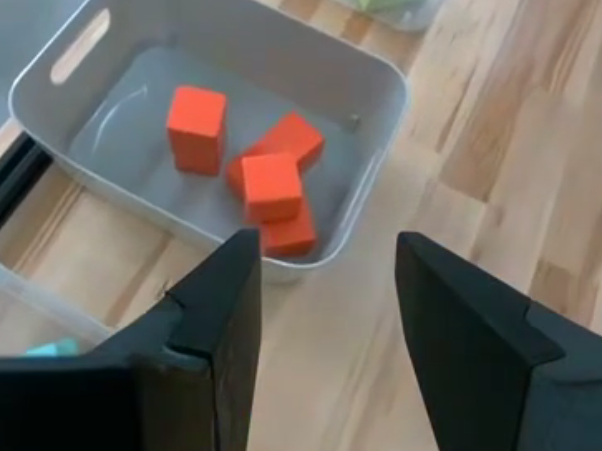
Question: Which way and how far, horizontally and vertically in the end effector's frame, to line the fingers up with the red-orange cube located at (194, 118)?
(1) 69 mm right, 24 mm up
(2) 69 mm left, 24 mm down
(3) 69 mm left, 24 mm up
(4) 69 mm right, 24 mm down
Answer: (2)

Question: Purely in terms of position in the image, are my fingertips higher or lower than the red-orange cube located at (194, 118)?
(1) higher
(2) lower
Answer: (2)

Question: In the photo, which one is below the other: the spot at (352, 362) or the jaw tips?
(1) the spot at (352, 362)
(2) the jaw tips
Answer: (1)

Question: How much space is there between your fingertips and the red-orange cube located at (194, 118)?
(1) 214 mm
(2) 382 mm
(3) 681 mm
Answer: (1)

